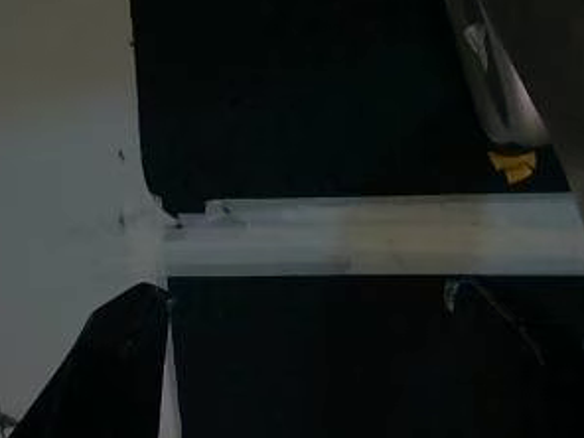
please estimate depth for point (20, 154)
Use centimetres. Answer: Maybe 57.6 centimetres.
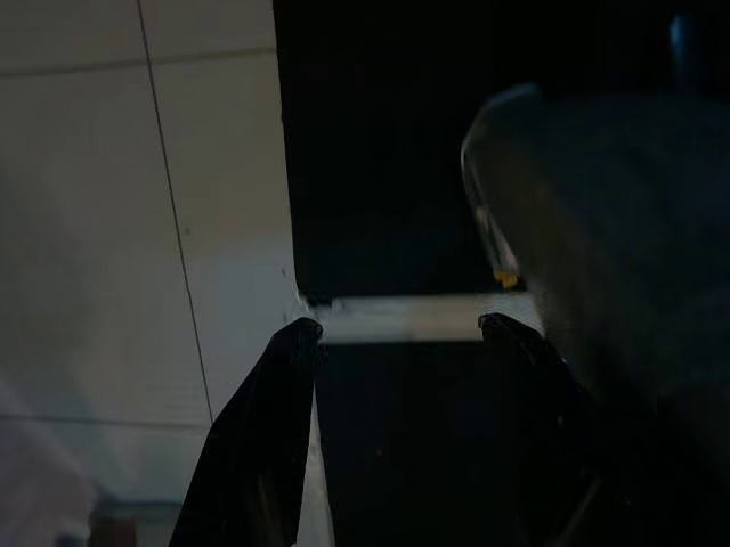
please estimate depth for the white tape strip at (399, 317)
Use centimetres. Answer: Maybe 55.1 centimetres.
